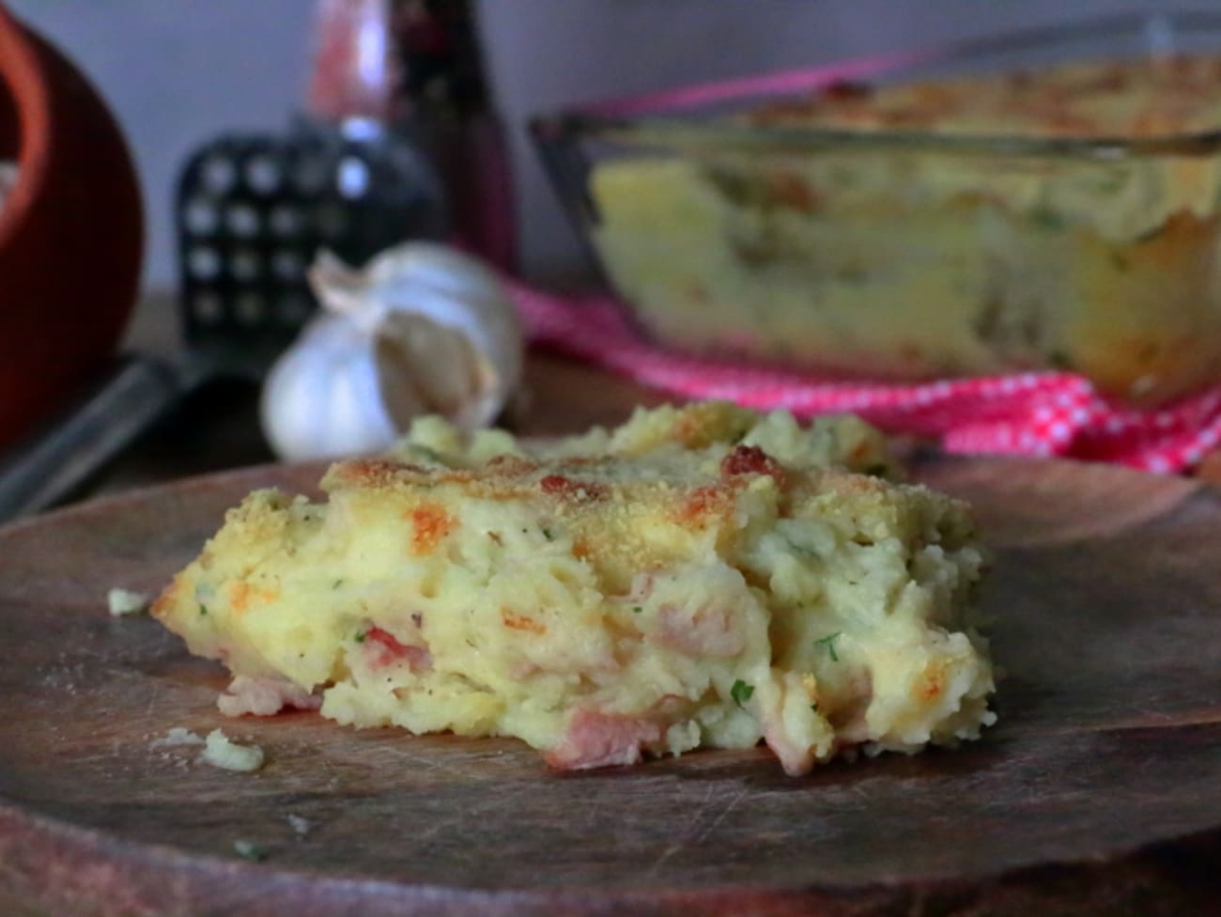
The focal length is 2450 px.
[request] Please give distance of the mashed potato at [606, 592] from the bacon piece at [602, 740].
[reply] approximately 2.3 cm
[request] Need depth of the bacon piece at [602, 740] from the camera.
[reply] approximately 36.7 cm
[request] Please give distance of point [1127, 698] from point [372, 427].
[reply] approximately 22.3 cm
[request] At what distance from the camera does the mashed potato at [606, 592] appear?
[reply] approximately 37.3 cm
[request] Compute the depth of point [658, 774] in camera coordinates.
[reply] approximately 36.5 cm
